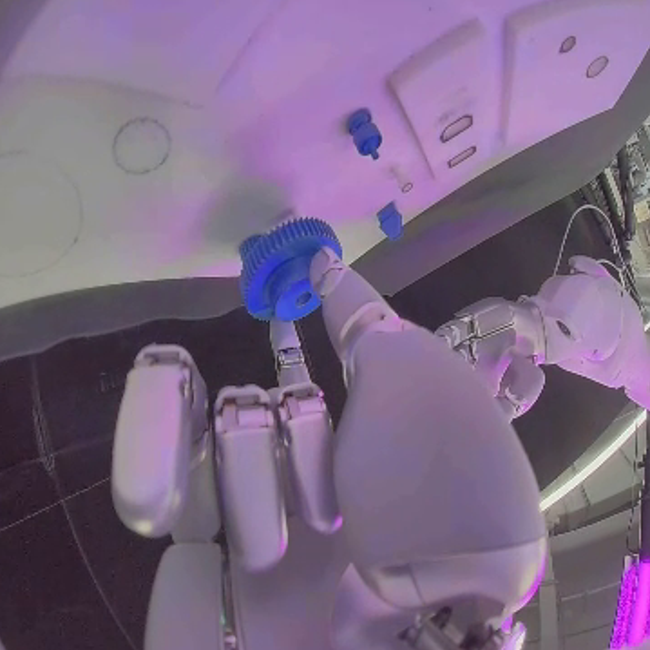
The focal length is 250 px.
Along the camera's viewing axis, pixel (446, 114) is 12cm out.
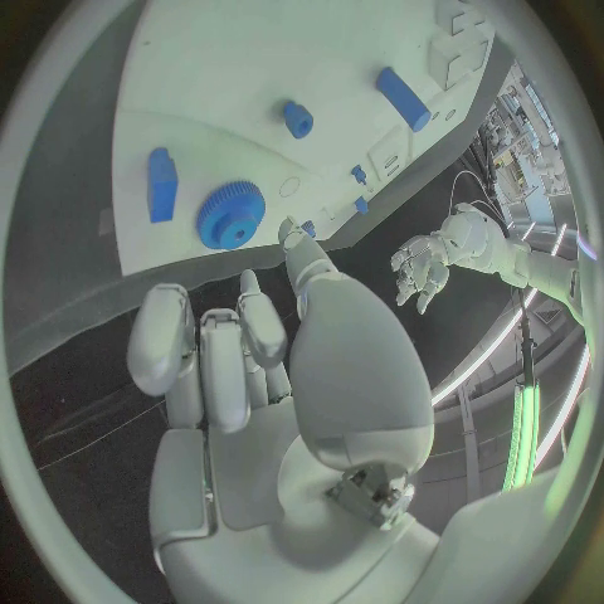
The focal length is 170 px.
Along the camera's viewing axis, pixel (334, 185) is 20cm out.
